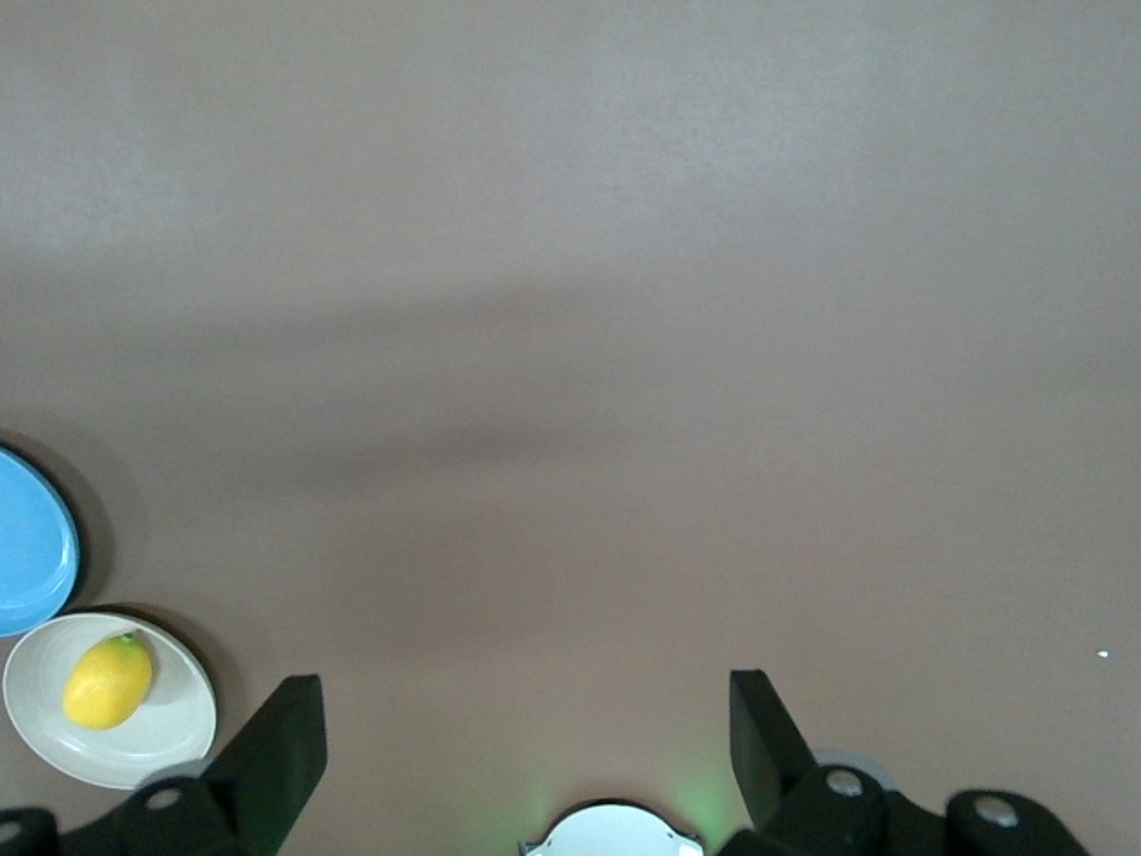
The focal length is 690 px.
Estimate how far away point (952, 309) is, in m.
0.528
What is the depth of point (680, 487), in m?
0.577
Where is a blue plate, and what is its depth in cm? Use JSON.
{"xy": [38, 526], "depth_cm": 58.2}
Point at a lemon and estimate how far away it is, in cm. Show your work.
Pixel: (109, 682)
Edges: (82, 657), (134, 709)
Apparent span = sqrt((134 - 82)**2 + (709 - 657)**2) = 74 px
Actual span ~ 6.2 cm
Distance from the camera = focal length * actual span / apparent span = 690 * 6.2 / 74 = 57.8 cm
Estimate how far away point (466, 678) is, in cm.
63.7
